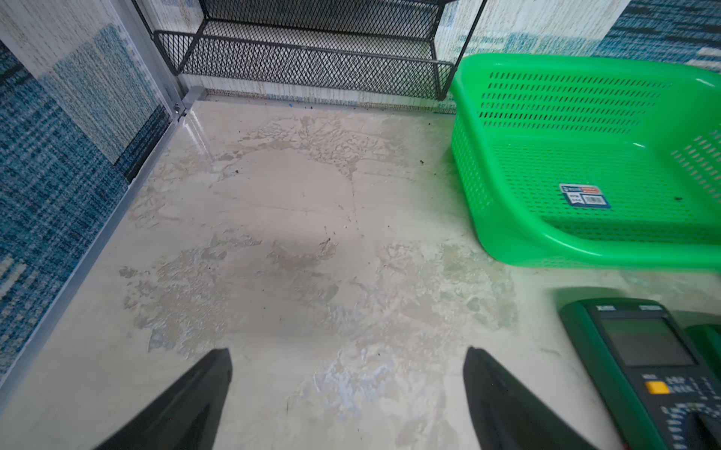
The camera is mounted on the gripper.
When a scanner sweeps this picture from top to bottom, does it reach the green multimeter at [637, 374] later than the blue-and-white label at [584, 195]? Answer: yes
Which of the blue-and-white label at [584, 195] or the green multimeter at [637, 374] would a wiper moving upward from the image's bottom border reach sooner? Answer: the green multimeter
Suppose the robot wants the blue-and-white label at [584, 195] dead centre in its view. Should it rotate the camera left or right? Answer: right
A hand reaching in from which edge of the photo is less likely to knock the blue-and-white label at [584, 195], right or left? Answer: left
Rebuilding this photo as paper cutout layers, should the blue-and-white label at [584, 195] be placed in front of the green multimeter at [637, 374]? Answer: no
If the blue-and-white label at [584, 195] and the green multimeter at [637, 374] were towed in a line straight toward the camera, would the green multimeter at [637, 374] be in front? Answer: yes
